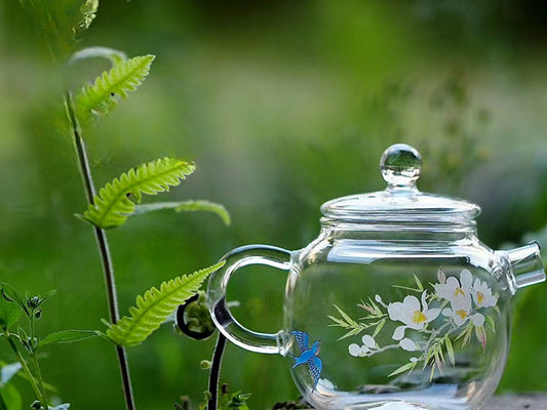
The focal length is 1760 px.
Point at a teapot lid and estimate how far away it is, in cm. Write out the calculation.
Pixel: (401, 198)
Edges: (325, 202), (479, 208)
Apparent size = √((479 − 325)² + (208 − 202)²) = 154 px
True size ≈ 4.7 cm
Distance from the camera = focal length × true size / apparent size = 1760 × 4.7 / 154 = 53.7 cm
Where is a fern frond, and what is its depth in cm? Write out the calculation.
Pixel: (156, 308)
Edges: (113, 340), (222, 262)
Apparent size = √((222 − 113)² + (340 − 262)²) = 134 px
True size ≈ 4.1 cm
Distance from the camera = focal length × true size / apparent size = 1760 × 4.1 / 134 = 53.9 cm
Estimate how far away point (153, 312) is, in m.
0.54
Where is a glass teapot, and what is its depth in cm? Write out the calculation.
Pixel: (389, 301)
Edges: (213, 314), (543, 277)
Apparent size = √((543 − 213)² + (314 − 277)²) = 332 px
True size ≈ 10.0 cm
Distance from the camera = focal length × true size / apparent size = 1760 × 10.0 / 332 = 53.0 cm
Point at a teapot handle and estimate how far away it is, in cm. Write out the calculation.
Pixel: (221, 295)
Edges: (239, 346), (249, 245)
Apparent size = √((249 − 239)² + (346 − 245)²) = 101 px
True size ≈ 3.2 cm
Distance from the camera = focal length × true size / apparent size = 1760 × 3.2 / 101 = 55.8 cm
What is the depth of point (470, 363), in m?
0.53
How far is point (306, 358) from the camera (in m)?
0.53
